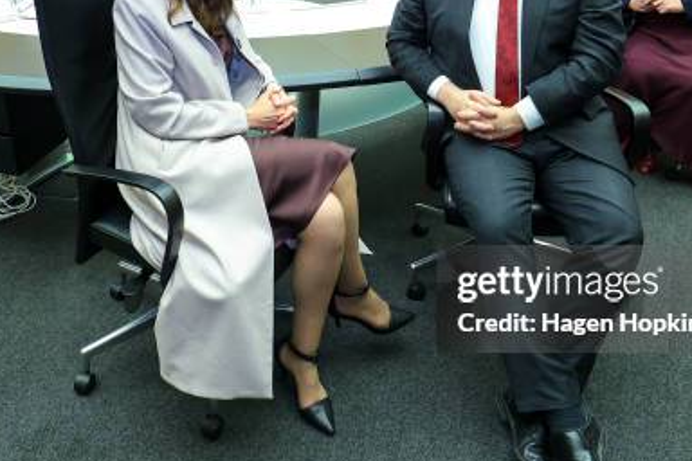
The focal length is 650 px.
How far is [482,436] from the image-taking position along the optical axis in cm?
164

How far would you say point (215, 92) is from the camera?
4.98 feet

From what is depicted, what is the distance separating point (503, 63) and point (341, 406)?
1.00 meters

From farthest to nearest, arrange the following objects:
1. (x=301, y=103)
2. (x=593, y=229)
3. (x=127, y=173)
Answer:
(x=301, y=103)
(x=593, y=229)
(x=127, y=173)

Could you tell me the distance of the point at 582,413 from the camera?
1.49m

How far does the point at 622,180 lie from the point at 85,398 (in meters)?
1.48

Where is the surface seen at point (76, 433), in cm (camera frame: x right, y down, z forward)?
(-65, 48, 160)

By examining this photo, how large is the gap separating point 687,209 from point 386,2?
1.47 metres

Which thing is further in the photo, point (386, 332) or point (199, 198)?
point (386, 332)

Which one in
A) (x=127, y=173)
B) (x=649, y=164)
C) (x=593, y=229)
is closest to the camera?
(x=127, y=173)

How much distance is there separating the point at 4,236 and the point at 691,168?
277cm

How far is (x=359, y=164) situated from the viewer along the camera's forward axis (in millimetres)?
2902

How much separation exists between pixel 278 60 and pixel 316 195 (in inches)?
22.9

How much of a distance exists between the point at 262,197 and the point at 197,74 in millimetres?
333

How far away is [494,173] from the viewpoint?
5.49 ft

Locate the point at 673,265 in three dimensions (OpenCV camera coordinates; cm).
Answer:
(115, 12, 234)

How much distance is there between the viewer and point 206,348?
1377mm

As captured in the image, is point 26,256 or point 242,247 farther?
point 26,256

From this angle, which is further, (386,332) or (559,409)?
(386,332)

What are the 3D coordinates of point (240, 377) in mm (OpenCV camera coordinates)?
(-223, 307, 1406)

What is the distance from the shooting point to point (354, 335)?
1.95 m

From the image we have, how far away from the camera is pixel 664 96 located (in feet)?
8.99

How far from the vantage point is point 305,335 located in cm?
163
